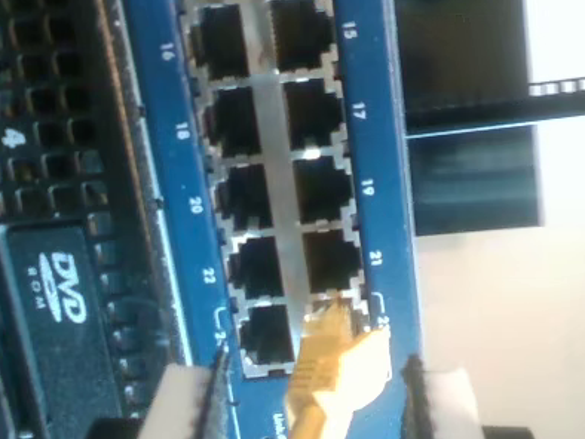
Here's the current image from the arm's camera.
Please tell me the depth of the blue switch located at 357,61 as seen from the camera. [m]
0.151
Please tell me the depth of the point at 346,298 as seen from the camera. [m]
0.168
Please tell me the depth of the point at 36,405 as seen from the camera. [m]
0.168
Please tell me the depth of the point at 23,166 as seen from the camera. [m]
0.151
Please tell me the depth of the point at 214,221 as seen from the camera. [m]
0.164
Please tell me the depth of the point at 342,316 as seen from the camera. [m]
0.161
